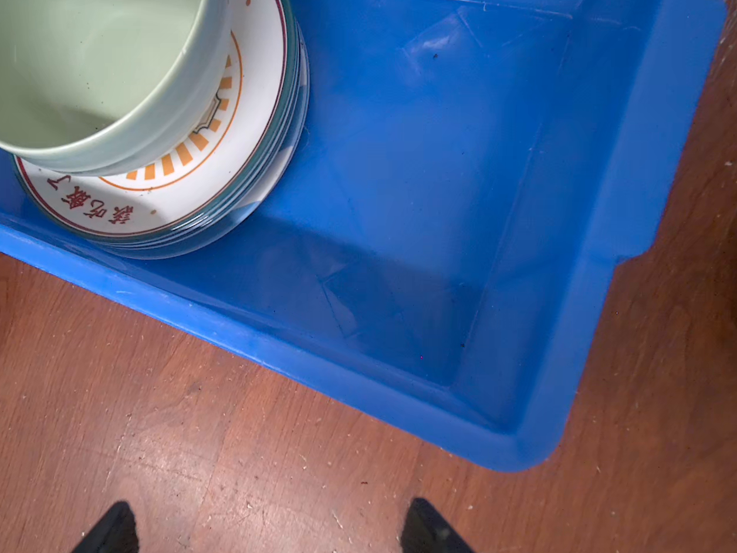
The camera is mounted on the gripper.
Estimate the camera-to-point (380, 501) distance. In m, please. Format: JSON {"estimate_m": 0.232}
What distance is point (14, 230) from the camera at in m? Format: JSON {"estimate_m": 0.157}
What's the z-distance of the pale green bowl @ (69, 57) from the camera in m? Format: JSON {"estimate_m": 0.220}
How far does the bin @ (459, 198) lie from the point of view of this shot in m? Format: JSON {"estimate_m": 0.253}
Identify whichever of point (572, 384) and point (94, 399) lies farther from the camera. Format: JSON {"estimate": "point (94, 399)"}
